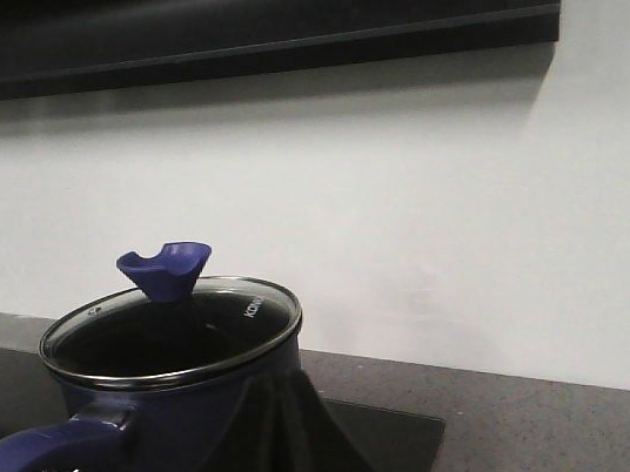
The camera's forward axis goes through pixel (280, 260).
<question>where is the purple-blue knob relative to the camera? answer as x, y, z in cm, using x forward, y right, z up.</question>
<answer>35.3, -7.0, -1.0</answer>
